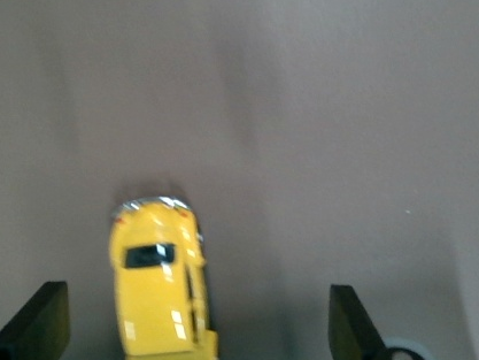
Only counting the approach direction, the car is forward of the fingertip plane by 4.7 centimeters.
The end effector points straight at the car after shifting 2.2 centimeters to the left and 3.5 centimeters down.
